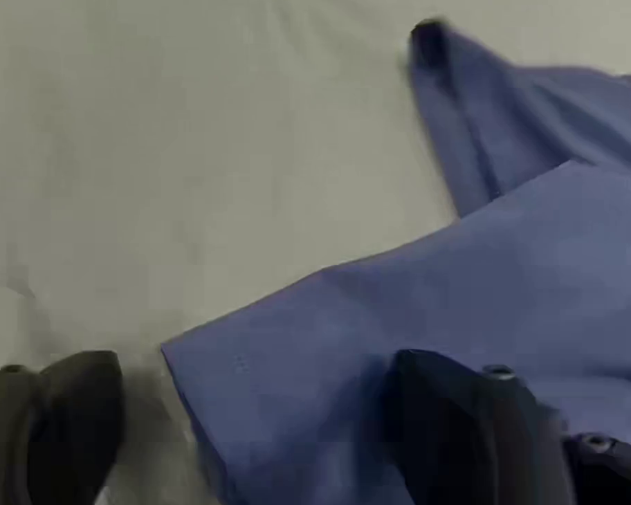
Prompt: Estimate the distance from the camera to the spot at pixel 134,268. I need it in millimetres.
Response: Along the camera's viewing axis, the spot at pixel 134,268 is 116 millimeters out.

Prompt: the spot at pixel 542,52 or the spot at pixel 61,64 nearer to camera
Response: In the comparison between the spot at pixel 542,52 and the spot at pixel 61,64, the closer to the camera is the spot at pixel 61,64.

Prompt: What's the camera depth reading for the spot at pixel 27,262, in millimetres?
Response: Seen from the camera, the spot at pixel 27,262 lies at a depth of 107 millimeters.

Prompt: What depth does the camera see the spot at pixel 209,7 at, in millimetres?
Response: The picture puts the spot at pixel 209,7 at a depth of 189 millimeters.

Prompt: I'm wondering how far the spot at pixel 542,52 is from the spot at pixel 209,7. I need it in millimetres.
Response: The vector from the spot at pixel 209,7 to the spot at pixel 542,52 has a length of 240 millimeters.

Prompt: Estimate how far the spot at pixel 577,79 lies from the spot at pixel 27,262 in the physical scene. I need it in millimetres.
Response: The real-world distance between the spot at pixel 27,262 and the spot at pixel 577,79 is approximately 321 millimeters.

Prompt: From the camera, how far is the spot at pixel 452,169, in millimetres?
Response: Along the camera's viewing axis, the spot at pixel 452,169 is 191 millimeters out.

